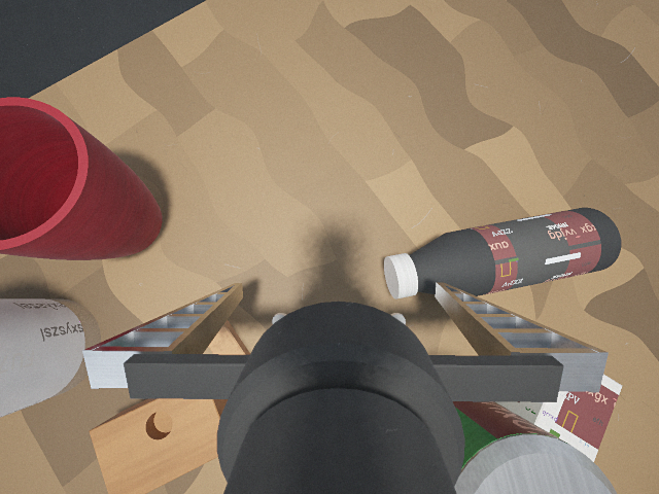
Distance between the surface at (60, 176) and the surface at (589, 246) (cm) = 34.8
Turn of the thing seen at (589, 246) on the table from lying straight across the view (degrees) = 11
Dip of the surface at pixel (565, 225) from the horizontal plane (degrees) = 28
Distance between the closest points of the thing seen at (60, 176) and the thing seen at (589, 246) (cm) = 16.2
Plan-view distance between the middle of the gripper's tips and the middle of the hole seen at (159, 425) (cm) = 13.1
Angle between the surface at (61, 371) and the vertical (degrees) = 0
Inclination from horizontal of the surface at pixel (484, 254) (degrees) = 6
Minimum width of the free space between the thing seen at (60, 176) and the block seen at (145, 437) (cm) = 9.3
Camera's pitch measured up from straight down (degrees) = 11
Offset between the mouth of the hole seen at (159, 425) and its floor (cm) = 0.9
